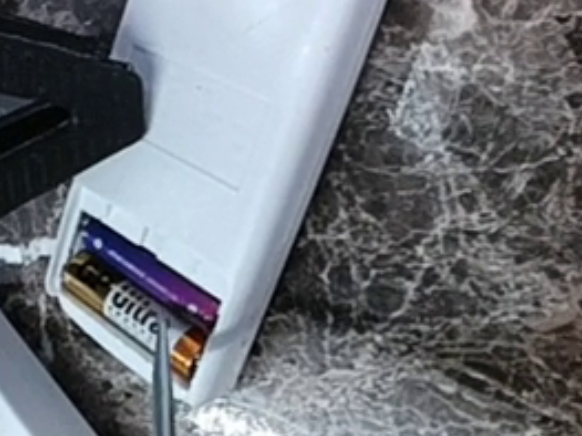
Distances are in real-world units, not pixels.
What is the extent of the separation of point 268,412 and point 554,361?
0.210ft

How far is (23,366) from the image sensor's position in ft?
0.621

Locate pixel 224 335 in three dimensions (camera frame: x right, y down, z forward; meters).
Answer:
(-0.013, 0.024, 0.152)

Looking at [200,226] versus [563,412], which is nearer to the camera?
[563,412]

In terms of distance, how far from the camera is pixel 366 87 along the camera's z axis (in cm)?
15.0

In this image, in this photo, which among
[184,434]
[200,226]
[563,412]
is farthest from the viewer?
[184,434]

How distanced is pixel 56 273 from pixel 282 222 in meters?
0.062

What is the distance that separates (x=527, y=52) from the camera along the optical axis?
0.133 metres

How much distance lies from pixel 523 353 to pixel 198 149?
0.242 ft

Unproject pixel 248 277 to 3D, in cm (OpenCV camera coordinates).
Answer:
(-0.8, 1.2, 14.8)

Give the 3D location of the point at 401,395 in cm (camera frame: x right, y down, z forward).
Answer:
(2.2, 3.4, 14.6)

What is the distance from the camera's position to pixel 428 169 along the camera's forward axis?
143 millimetres

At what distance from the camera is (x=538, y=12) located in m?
0.131

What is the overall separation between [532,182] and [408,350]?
1.58 inches

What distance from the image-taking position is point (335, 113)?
14.6 centimetres

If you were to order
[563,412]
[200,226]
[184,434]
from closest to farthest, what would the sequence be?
[563,412], [200,226], [184,434]

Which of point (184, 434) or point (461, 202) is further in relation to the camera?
point (184, 434)

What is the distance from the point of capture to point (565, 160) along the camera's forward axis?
0.426 feet

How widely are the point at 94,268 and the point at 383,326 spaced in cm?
6.7

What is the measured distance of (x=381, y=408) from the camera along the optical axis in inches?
5.84

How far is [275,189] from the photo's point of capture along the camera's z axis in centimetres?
14.4

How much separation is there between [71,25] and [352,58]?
0.291 feet

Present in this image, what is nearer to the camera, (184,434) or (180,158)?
(180,158)
